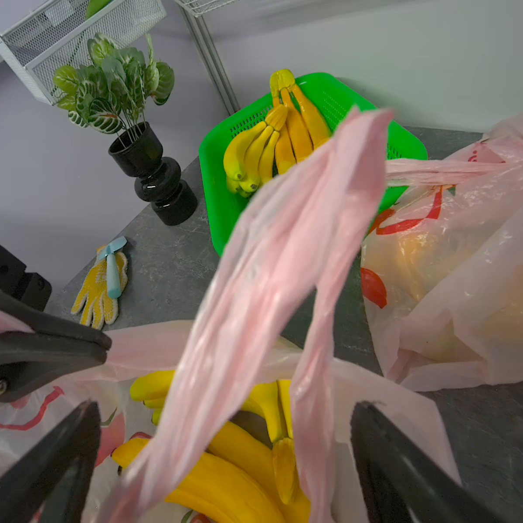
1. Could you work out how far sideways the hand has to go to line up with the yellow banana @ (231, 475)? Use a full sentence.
I need to move sideways to line up with the yellow banana @ (231, 475), and the move is 0.7 centimeters to the right.
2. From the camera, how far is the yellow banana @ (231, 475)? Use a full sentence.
The yellow banana @ (231, 475) has a depth from the camera of 24.7 centimeters.
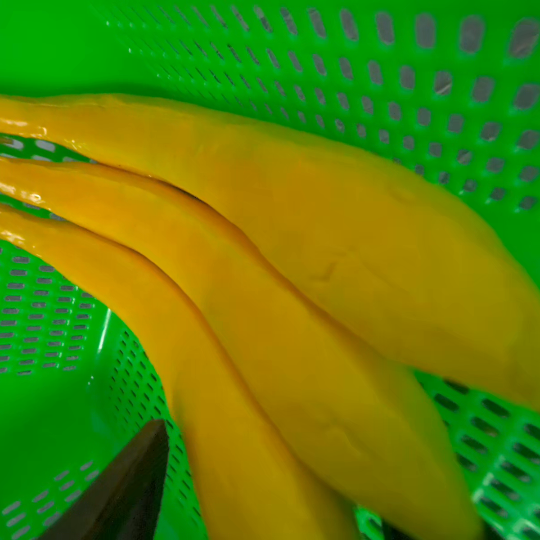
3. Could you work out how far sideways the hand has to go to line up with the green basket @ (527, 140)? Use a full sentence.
I need to move sideways to line up with the green basket @ (527, 140), and the move is 6.8 centimeters to the right.
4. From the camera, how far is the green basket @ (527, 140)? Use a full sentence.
The green basket @ (527, 140) has a depth from the camera of 7.7 centimeters.
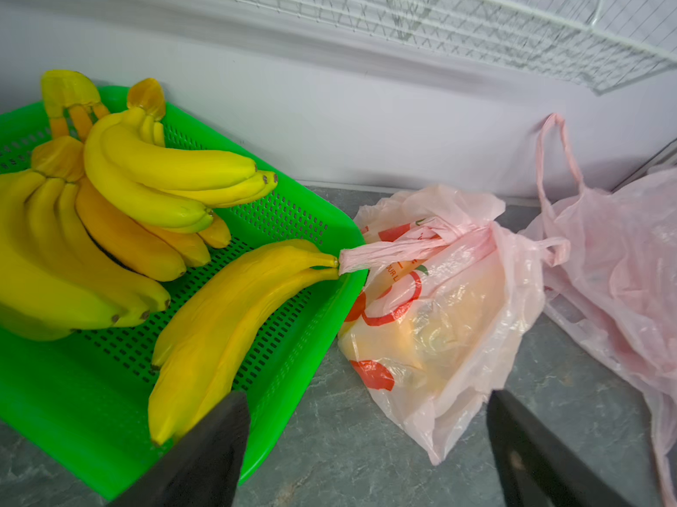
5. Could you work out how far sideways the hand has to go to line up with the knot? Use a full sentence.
I need to move sideways to line up with the knot, and the move is 12.0 centimeters to the right.
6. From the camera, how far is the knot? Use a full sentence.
The knot has a depth from the camera of 28.9 centimeters.
